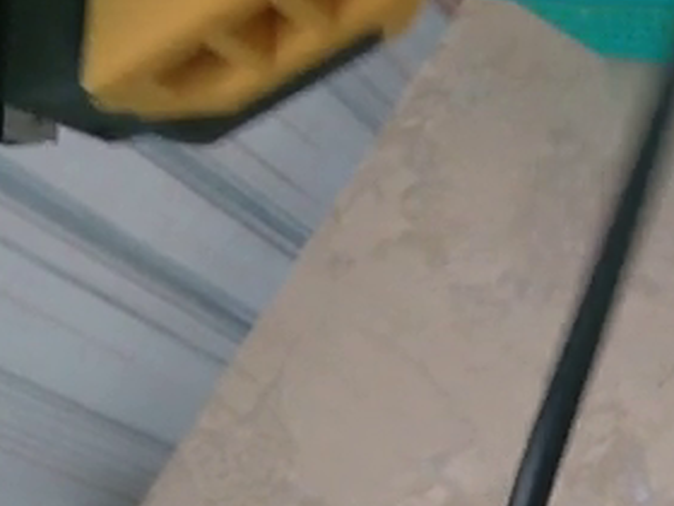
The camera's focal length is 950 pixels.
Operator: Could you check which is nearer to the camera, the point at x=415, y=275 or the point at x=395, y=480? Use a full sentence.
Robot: Looking at the point at x=415, y=275 and the point at x=395, y=480, the camera sits closer to the point at x=395, y=480.
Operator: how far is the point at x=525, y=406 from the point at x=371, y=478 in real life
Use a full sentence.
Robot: The real-world distance between the point at x=371, y=478 and the point at x=525, y=406 is approximately 10.1 cm.
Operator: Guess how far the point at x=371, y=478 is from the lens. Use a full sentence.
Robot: The point at x=371, y=478 lies at roughly 50.2 cm from the camera.
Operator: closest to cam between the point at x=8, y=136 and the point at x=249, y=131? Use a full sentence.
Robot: Comparing how far the point at x=8, y=136 and the point at x=249, y=131 are from the camera, the nearer is the point at x=8, y=136.
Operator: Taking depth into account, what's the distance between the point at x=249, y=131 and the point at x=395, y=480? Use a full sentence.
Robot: The point at x=249, y=131 and the point at x=395, y=480 are 30.5 cm apart.
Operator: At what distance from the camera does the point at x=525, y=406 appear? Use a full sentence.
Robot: The picture puts the point at x=525, y=406 at a depth of 45.0 cm.
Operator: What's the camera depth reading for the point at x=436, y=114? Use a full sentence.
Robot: The depth of the point at x=436, y=114 is 63.3 cm.
